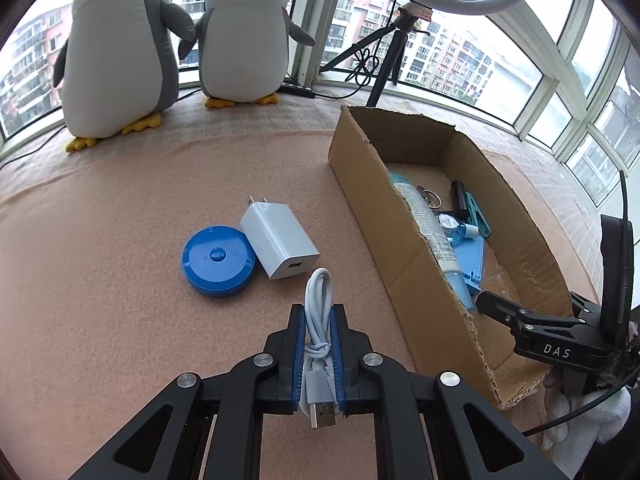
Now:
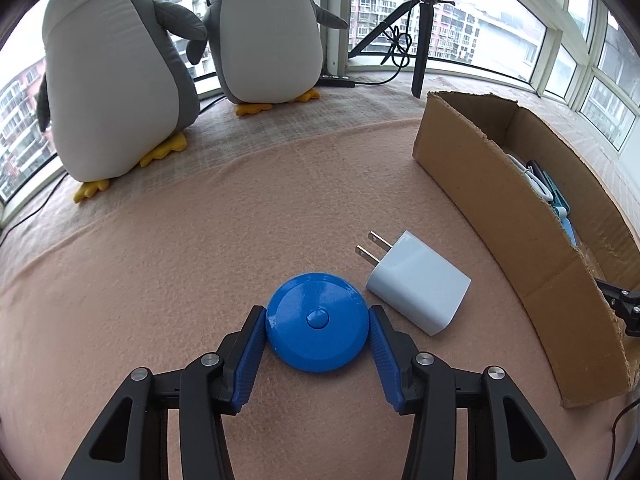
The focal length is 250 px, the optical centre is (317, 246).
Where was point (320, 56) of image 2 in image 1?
[285, 66]
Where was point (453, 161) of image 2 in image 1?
[348, 163]
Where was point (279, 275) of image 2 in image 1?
[184, 223]
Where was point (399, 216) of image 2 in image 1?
[290, 200]
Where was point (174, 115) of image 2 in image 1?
[156, 97]
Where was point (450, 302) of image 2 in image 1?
[282, 257]
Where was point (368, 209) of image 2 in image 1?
[267, 191]
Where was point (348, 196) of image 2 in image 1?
[256, 180]
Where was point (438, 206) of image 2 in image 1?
[330, 199]
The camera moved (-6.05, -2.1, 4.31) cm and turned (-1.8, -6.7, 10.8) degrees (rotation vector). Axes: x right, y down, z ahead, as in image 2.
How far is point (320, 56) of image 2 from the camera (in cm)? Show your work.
Same point in image 1: (285, 66)
Lens distortion: too large to triangulate
Depth by eye: about 22.2 cm
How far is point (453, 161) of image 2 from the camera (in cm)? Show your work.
Same point in image 1: (348, 163)
Lens distortion: too large to triangulate
Depth by eye: about 15.0 cm
